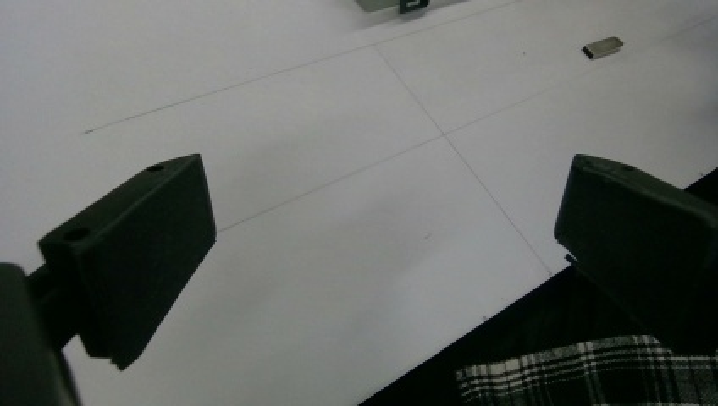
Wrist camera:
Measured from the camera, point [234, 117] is 0.23 metres away.
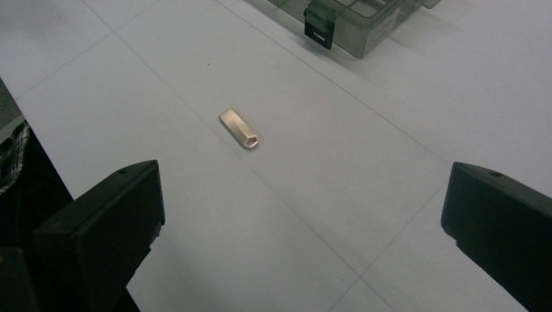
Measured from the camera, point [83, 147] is 0.22 metres away.
